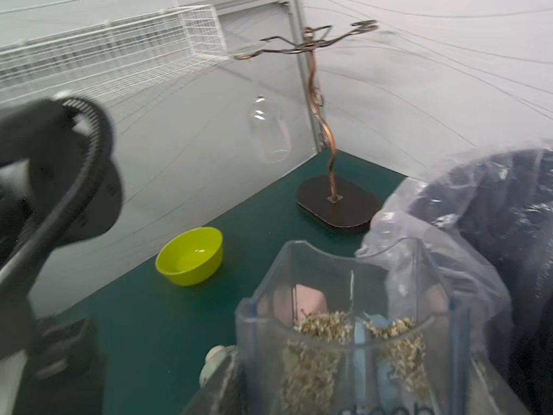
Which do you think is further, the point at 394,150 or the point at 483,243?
the point at 394,150

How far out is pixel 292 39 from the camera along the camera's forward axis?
2.749 feet

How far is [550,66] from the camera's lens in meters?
0.434

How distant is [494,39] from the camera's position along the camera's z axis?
1.569 feet

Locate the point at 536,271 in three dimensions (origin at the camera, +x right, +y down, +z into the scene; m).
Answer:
(0.225, 0.053, 0.282)

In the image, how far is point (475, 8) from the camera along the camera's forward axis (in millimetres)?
481

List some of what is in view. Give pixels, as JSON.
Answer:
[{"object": "clear pencil sharpener tray", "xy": [351, 357]}]

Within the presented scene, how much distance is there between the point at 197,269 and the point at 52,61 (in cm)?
37.8

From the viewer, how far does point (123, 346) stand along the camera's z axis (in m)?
0.631

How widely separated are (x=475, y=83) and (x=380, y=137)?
0.268 meters

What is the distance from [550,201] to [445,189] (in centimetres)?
9.4

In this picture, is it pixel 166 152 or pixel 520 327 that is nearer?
pixel 520 327

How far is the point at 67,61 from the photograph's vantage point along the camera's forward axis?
24.85 inches

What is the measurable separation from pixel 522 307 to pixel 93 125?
0.356 metres

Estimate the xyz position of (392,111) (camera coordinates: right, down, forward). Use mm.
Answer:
(247, -191, 718)

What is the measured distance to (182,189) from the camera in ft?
2.658

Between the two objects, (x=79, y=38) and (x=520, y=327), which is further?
(x=79, y=38)

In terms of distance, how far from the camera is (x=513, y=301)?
304mm
